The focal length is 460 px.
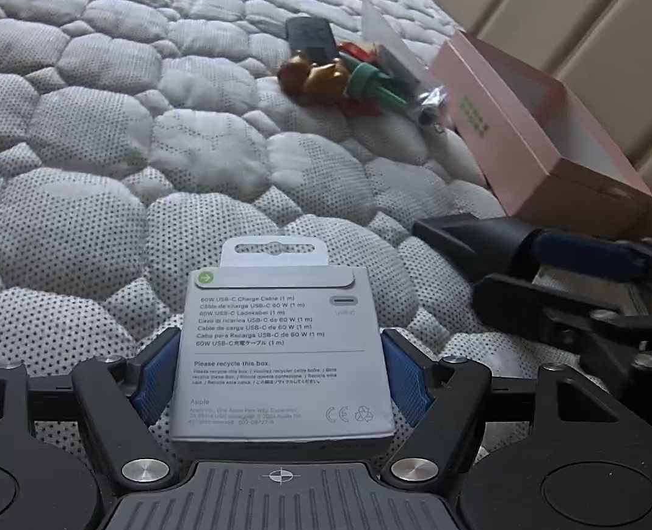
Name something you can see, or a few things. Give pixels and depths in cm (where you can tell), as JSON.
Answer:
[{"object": "white cable carton", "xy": [280, 355]}, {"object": "open pink cardboard box", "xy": [546, 142], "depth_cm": 31.7}]

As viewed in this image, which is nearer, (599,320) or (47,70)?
(599,320)

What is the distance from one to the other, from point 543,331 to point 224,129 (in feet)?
0.670

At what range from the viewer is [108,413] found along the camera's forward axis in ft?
0.241

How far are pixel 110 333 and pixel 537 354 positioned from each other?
0.754ft

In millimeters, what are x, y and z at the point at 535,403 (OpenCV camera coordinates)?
(44, 29, 86)

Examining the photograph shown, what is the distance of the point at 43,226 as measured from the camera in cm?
16.9

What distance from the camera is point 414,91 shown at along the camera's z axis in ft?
1.137

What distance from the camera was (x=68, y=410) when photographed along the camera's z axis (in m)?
0.080

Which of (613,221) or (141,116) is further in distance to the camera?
(613,221)

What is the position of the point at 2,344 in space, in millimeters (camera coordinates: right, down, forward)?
(-115, 31, 133)

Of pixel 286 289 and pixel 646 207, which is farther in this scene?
pixel 646 207

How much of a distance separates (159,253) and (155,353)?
0.086 m

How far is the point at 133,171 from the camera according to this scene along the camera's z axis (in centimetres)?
21.7

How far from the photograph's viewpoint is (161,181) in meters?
0.220

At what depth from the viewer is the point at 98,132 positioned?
0.216m

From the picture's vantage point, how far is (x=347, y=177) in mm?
279

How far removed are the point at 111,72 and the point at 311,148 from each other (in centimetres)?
13.9
